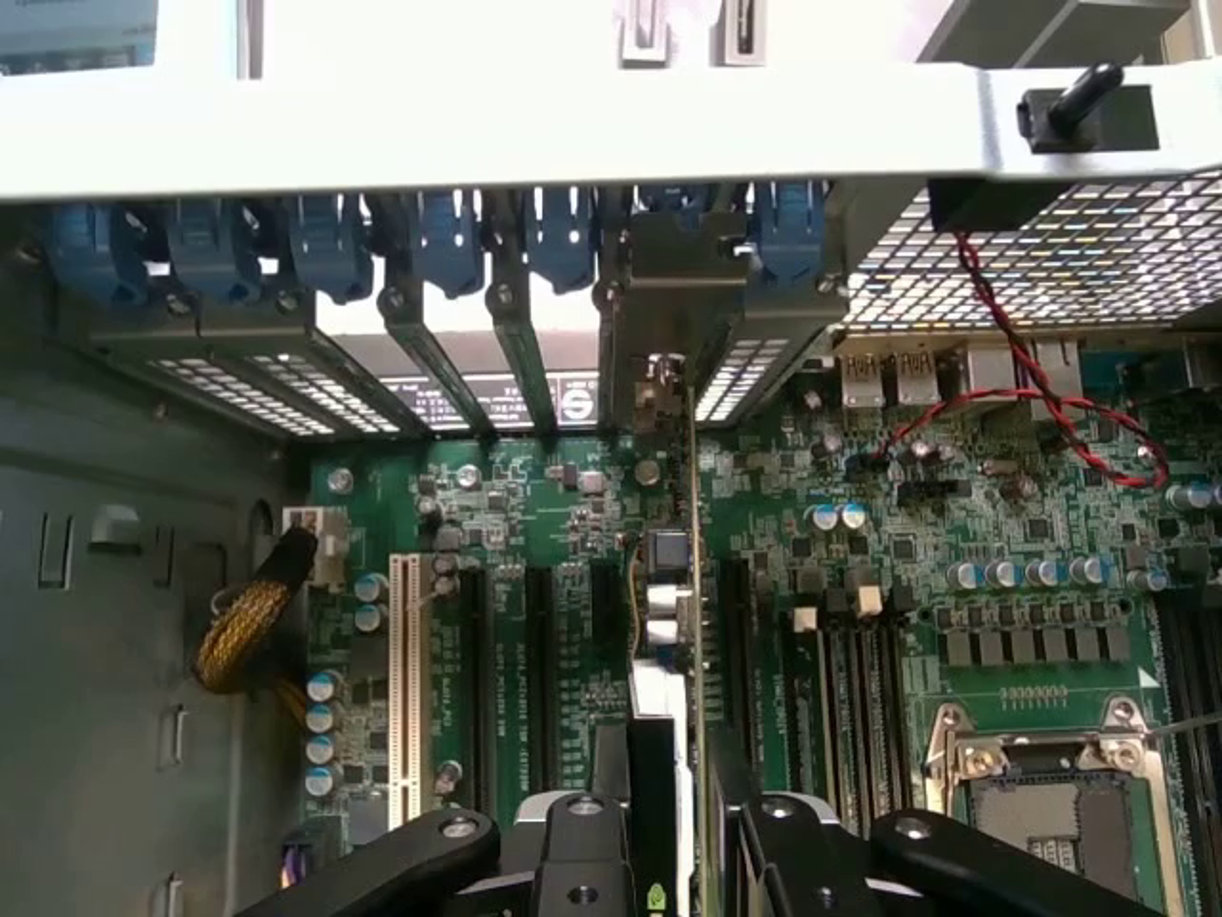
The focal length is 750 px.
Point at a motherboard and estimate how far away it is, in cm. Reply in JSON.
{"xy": [940, 619], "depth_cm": 24.1}
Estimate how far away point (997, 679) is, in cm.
23.9
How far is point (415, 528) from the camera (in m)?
0.245
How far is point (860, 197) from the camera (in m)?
0.139
